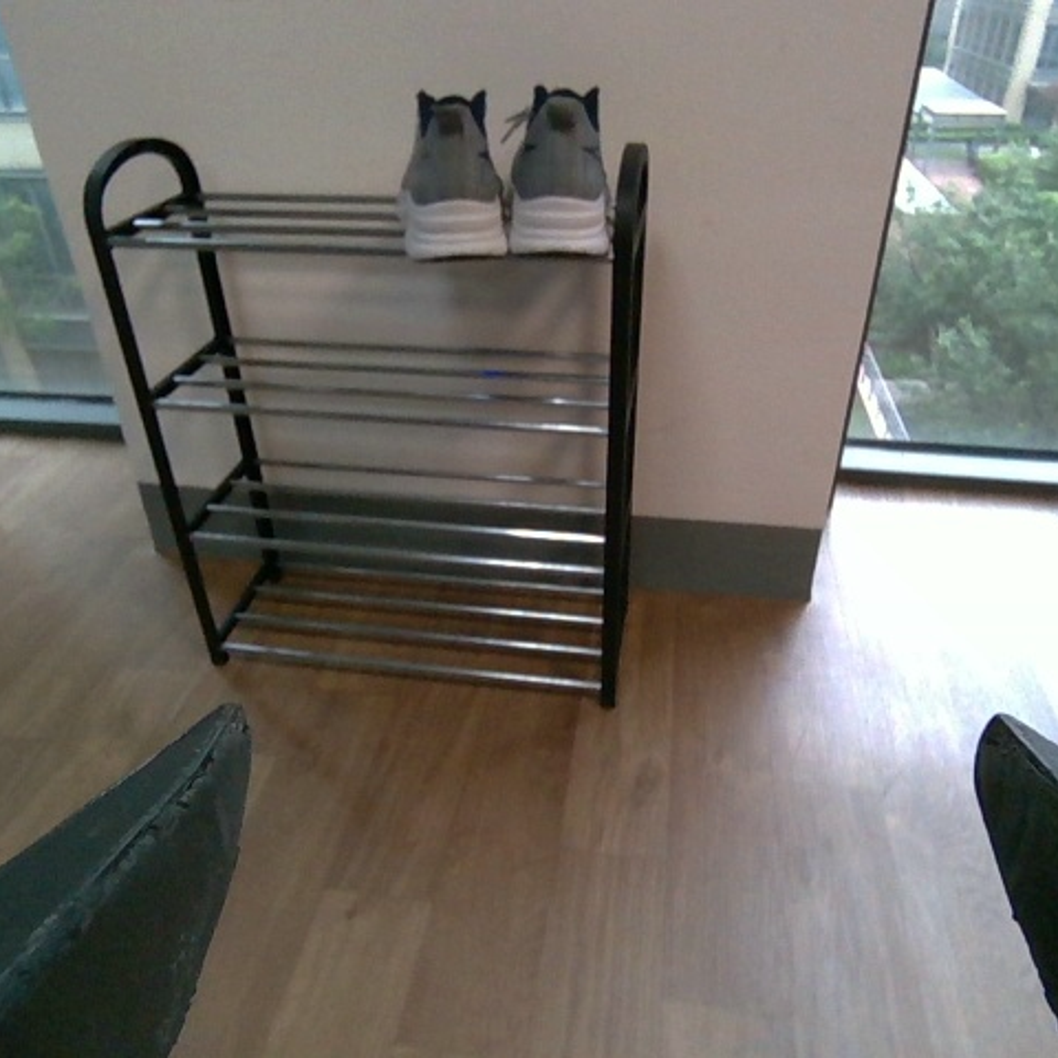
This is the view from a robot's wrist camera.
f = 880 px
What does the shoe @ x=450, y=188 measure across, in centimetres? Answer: 7.3
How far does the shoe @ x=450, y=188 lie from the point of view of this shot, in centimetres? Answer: 68.4
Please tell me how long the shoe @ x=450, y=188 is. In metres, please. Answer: 0.125
